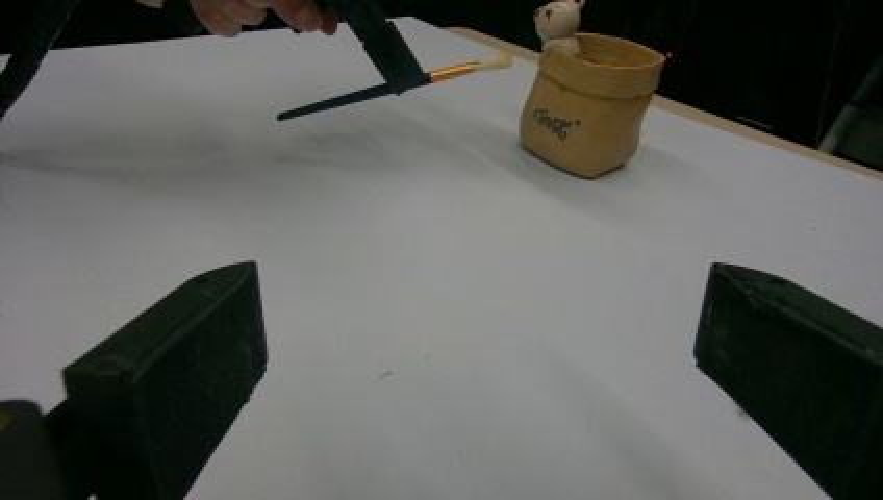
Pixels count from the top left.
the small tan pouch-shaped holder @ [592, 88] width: 7.4 centimetres
